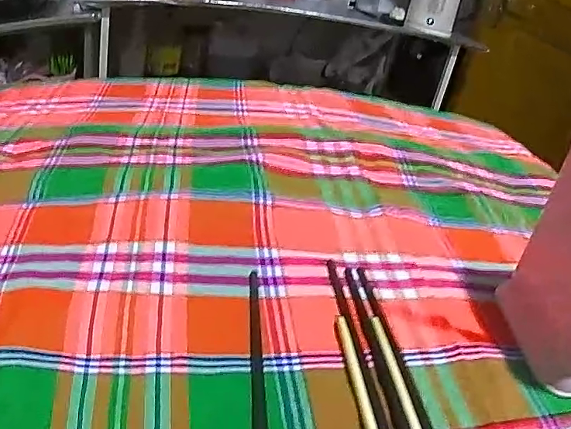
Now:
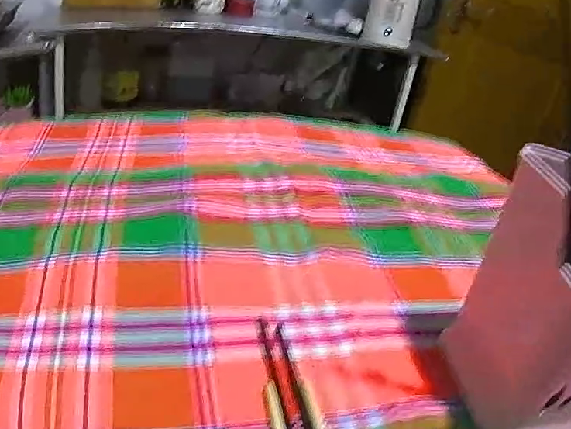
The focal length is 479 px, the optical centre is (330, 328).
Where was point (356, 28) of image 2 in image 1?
[398, 16]
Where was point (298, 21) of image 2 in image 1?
[341, 6]
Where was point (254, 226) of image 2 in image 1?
[319, 181]
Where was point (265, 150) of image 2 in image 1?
[322, 118]
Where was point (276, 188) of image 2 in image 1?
[338, 149]
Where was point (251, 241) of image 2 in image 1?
[317, 193]
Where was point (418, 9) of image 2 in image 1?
[461, 1]
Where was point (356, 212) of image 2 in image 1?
[413, 177]
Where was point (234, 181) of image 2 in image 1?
[296, 140]
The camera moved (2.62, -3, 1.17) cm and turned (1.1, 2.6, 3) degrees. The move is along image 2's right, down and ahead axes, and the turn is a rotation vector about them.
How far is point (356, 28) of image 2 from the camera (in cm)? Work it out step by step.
Same point in image 1: (398, 16)
Lens distortion: too large to triangulate
Estimated depth ~ 121.4 cm
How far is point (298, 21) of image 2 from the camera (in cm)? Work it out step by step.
Same point in image 1: (341, 6)
Lens distortion: too large to triangulate
Estimated depth ~ 126.2 cm
